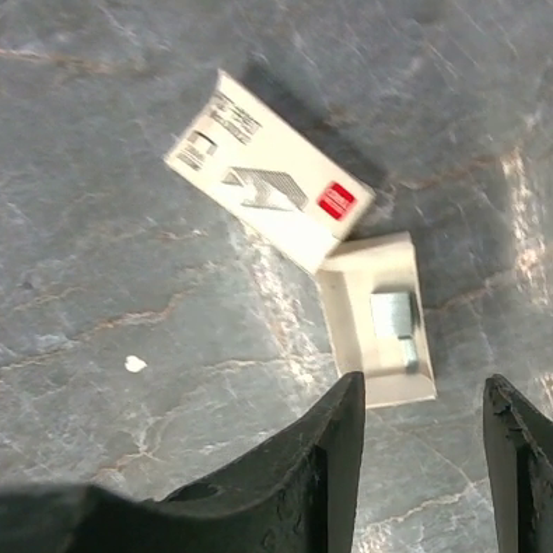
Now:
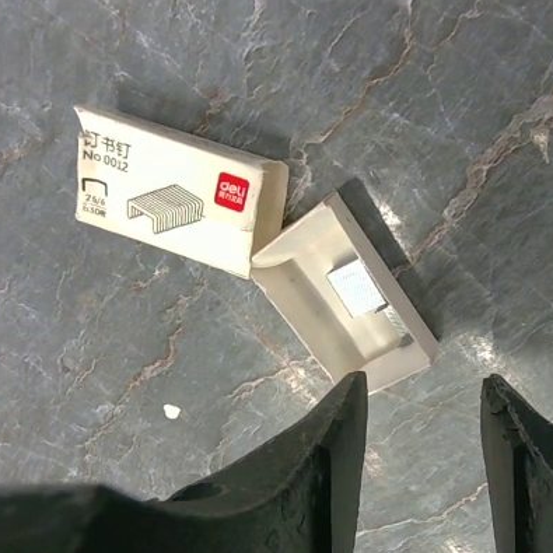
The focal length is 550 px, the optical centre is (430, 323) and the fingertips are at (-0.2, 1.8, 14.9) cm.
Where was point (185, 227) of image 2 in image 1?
[276, 211]
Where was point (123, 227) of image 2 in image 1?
[211, 187]
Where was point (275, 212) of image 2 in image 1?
[351, 227]
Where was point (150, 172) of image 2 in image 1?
[268, 154]
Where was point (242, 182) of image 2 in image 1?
[349, 197]
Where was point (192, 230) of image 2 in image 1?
[282, 216]
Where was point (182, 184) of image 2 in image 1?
[294, 176]
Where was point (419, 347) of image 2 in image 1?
[427, 379]
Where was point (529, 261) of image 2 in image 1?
[533, 340]
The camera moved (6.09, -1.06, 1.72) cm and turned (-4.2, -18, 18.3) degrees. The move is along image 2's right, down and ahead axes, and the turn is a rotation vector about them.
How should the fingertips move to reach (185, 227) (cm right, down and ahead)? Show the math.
In image 1: (276, 211)
Lens distortion: small
Without the rotation = (276, 211) rotated by (4.2, 18, -18.3) degrees = (416, 201)
Parallax in x = 416 − 185 = 231 px
Pixels from centre = 416 − 430 = -14 px
Depth = (focal length × move right − pixels from centre × move ahead) / parallax = (550 × 6.09 − (-14) × 1.72) / 231 = (3349.5 − (-24.08)) / 231 = 3373.58 / 231 = 14.6 cm
Right of the camera = (x − centre x) × depth / focal length = (185 − 430) × 14.6 / 550 = -6.5 cm
Down from the camera = (y − centre y) × depth / focal length = (227 − 323) × 14.6 / 550 = -2.5 cm
Offset = (right, down, depth) − fingertips = (-6.5, -2.5, 14.6) − (-0.2, 1.8, 14.9) = (-6.3, -4.3, -0.3) cm
Between the fingers? no
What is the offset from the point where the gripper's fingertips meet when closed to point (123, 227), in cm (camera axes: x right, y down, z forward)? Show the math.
In image 1: (211, 187)
Lens distortion: small
Without the rotation = (211, 187) rotated by (4.2, 18, -18.3) degrees = (355, 202)
Parallax in x = 355 − 123 = 232 px
Pixels from centre = 355 − 430 = -75 px
Depth = (focal length × move right − pixels from centre × move ahead) / parallax = (550 × 6.09 − (-75) × 1.72) / 232 = (3349.5 − (-129)) / 232 = 3478.5 / 232 = 15.0 cm
Right of the camera = (x − centre x) × depth / focal length = (123 − 430) × 15.0 / 550 = -8.4 cm
Down from the camera = (y − centre y) × depth / focal length = (227 − 323) × 15.0 / 550 = -2.6 cm
Offset = (right, down, depth) − fingertips = (-8.4, -2.6, 15.0) − (-0.2, 1.8, 14.9) = (-8.2, -4.4, 0.1) cm
Between the fingers? no
